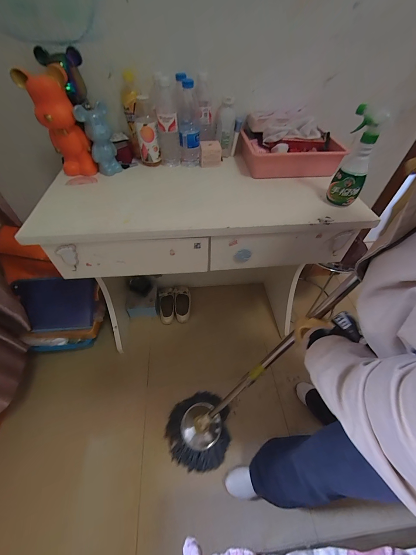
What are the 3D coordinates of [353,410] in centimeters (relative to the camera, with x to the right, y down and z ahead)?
(14.1, 12.8, 21.2)

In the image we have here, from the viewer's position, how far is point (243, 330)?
125.0 cm

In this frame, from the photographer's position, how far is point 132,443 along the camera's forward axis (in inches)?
40.33

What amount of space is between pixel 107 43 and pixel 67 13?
118mm

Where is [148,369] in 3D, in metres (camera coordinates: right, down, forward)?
(-0.312, 0.487, 1.171)

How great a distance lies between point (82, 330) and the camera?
3.382 feet

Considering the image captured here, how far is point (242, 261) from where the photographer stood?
2.169 ft

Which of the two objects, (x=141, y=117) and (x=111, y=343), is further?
(x=111, y=343)

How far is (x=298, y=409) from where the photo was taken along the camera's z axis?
1026 millimetres

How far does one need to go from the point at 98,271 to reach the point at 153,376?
74.9cm

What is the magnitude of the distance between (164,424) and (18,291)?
909 mm

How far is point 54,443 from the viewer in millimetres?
995

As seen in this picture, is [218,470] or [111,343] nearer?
[218,470]

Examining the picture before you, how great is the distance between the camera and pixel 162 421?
3.518ft

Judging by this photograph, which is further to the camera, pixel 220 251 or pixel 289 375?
pixel 289 375

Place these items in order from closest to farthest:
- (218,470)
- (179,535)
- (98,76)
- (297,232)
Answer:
(297,232) → (98,76) → (179,535) → (218,470)

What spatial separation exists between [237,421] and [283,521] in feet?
1.09

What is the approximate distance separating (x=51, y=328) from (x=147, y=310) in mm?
431

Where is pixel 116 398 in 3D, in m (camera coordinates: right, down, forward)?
(-0.455, 0.605, 1.106)

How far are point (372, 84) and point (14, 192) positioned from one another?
1.86 metres

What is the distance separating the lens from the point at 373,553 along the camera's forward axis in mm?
404

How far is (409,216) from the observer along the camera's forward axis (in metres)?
0.18

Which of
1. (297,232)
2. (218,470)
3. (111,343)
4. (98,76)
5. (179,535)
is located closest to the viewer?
(297,232)
